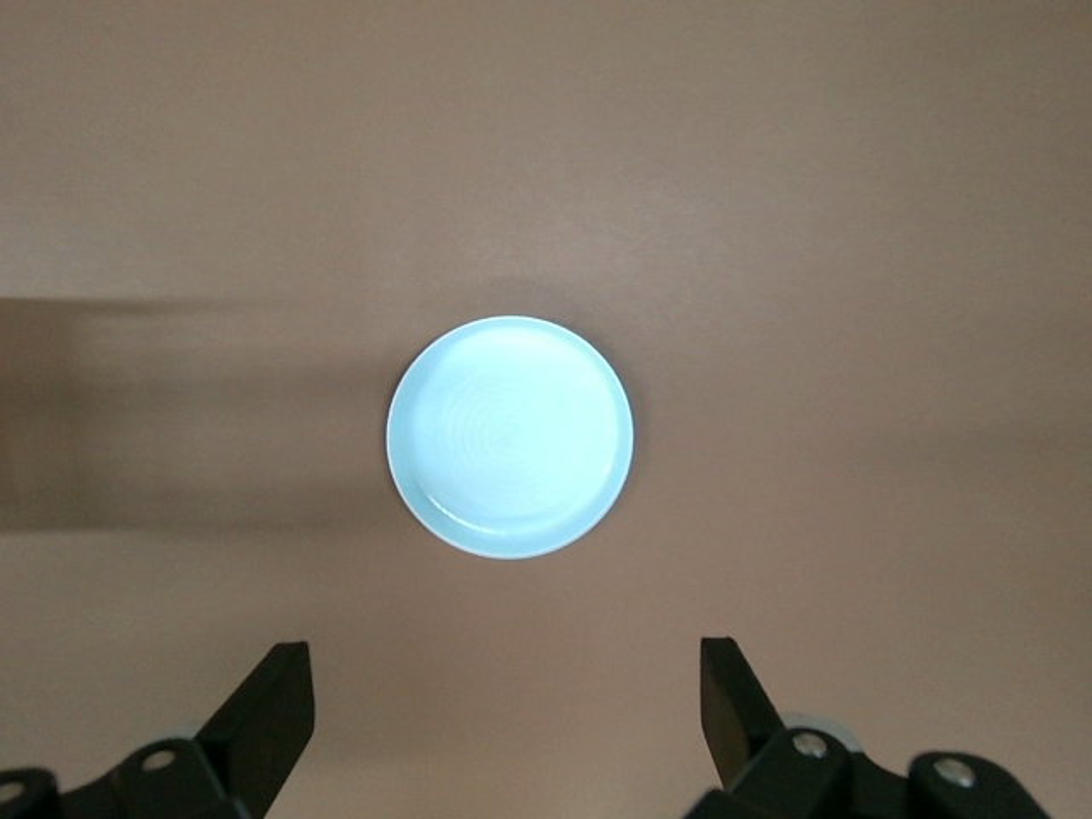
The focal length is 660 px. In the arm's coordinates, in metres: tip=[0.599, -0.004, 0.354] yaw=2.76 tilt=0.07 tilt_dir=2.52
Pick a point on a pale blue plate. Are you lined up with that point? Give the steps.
Pale blue plate: pixel (509, 425)
Going straight down, the gripper lands at: (501, 430)
Gap right in the image ~ 0.006 m
Gap up in the image ~ 0.004 m
Image right, in the arm's axes = (cos(yaw), sin(yaw)) = (cos(2.76), sin(2.76)) = (-0.928, 0.372)
Image up, in the arm's axes = (-sin(yaw), cos(yaw)) = (-0.372, -0.928)
Move = gap right * image right + gap up * image up = 0.006 * (-0.928, 0.372) + 0.004 * (-0.372, -0.928) = (-0.007, -0.001) m
Goal = tip + move = (0.599, -0.004) + (-0.007, -0.001) = (0.592, -0.005) m
Length of the move = sqrt((-0.007)**2 + (-0.001)**2) = 0.007 m
Lined up (within 0.02 m)? 0.007 < 0.02, so yes
